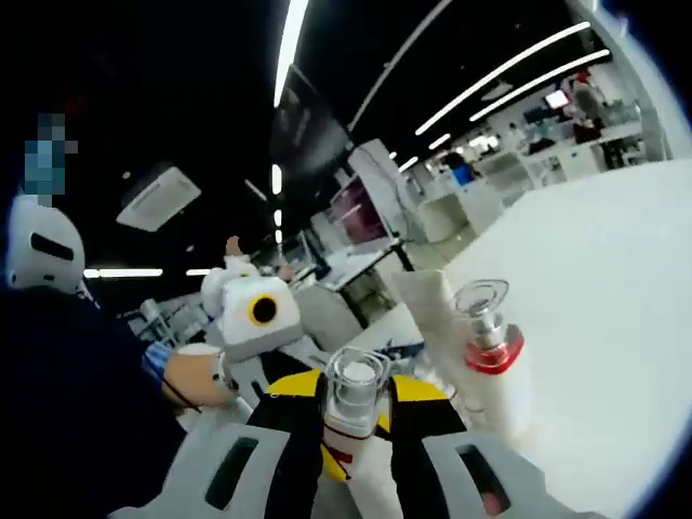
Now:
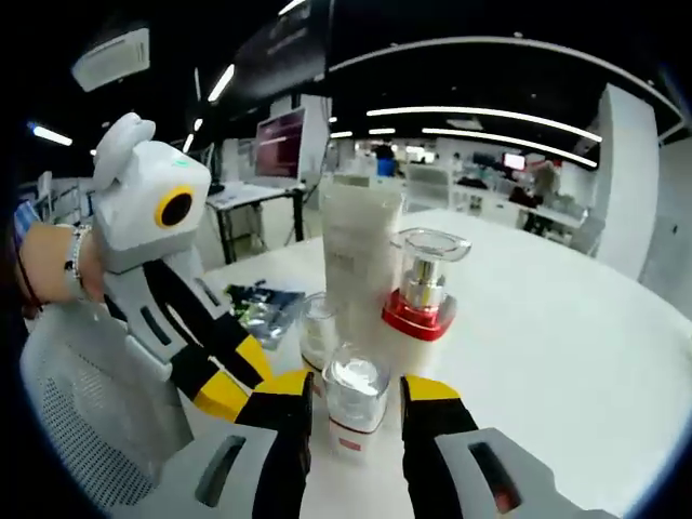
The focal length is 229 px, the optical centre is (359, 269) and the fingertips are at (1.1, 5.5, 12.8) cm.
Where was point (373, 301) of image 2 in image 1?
[458, 350]
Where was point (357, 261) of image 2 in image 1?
[437, 323]
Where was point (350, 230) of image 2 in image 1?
[422, 303]
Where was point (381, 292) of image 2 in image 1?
[460, 343]
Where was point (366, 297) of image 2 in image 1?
[452, 349]
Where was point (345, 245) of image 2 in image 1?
[423, 315]
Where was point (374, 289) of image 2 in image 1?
[454, 343]
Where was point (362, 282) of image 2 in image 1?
[446, 339]
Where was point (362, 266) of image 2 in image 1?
[442, 327]
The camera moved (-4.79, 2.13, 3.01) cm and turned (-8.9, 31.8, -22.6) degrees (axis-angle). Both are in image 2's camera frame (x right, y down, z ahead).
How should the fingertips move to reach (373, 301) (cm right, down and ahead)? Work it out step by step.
Same point in image 1: (458, 350)
Lens distortion: too large to triangulate
Estimated depth ≈ 13.8 cm
Right of the camera = (x − centre x) × depth / focal length = (373 − 359) × 13.8 / 229 = 0.8 cm
Down from the camera = (y − centre y) × depth / focal length = (301 − 269) × 13.8 / 229 = 1.9 cm
From the fingertips = (right, down, depth) − fingertips = (0.8, 1.9, 13.8) − (1.1, 5.5, 12.8) = (-0.3, -3.6, 1.0) cm
Between the fingers? no
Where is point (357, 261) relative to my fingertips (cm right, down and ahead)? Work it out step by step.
Same point in image 1: (437, 323)
Lens distortion: small
Corrected for the turn = (437, 323) rotated by (8.9, -31.8, 22.6) degrees = (290, 286)
Parallax in x = 290 − 357 = -67 px
Pixels from centre = 290 − 359 = -69 px
Depth = (focal length × move right − pixels from centre × move ahead) / parallax = (229 × (-4.79) − (-69) × 3.01) / (-67) = (-1096.91 − (-207.69)) / (-67) = -889.22 / (-67) = 13.3 cm
Right of the camera = (x − centre x) × depth / focal length = (357 − 359) × 13.3 / 229 = -0.1 cm
Down from the camera = (y − centre y) × depth / focal length = (261 − 269) × 13.3 / 229 = -0.5 cm
From the fingertips = (right, down, depth) − fingertips = (-0.1, -0.5, 13.3) − (1.1, 5.5, 12.8) = (-1.2, -6.0, 0.5) cm
Between the fingers? no
